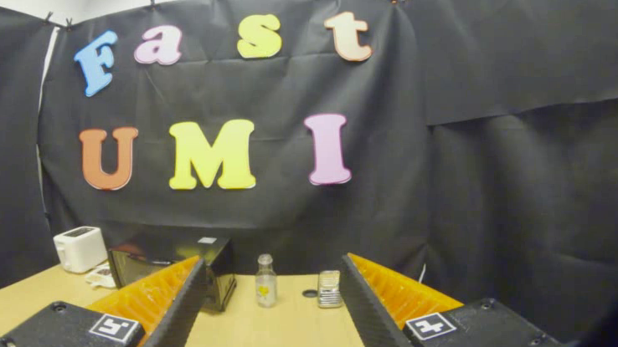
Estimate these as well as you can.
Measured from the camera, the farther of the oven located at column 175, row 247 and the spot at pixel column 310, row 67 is the spot at pixel column 310, row 67.
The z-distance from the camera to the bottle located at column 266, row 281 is 27 in.
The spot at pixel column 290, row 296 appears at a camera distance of 30 in.
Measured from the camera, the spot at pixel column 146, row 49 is 36 in away.
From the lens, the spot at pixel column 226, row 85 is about 40 in away.
